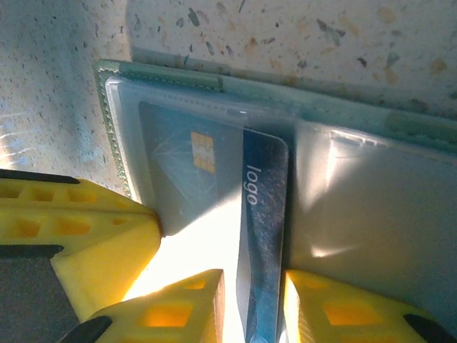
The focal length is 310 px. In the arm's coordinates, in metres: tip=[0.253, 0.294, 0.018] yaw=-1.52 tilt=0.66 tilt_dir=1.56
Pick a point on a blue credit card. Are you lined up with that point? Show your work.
Blue credit card: pixel (264, 237)
Spot straight below the gripper: (258, 280)
Gap right in the picture ≈ 0.002 m
Gap up in the picture ≈ 0.018 m
Picture right, in the arm's axes = (cos(yaw), sin(yaw)) = (cos(-1.52), sin(-1.52)) = (0.051, -0.999)
Picture up, in the arm's axes = (-sin(yaw), cos(yaw)) = (0.999, 0.051)
Move = gap right × picture right + gap up × picture up = 0.002 × (0.051, -0.999) + 0.018 × (0.999, 0.051) = (0.018, -0.001) m
New position = tip + move = (0.253, 0.294) + (0.018, -0.001) = (0.271, 0.293) m
Distance to move = √(0.018² + (-0.001)²) = 0.018 m
Lined up (within 0.02 m)? 0.018 < 0.02, so yes
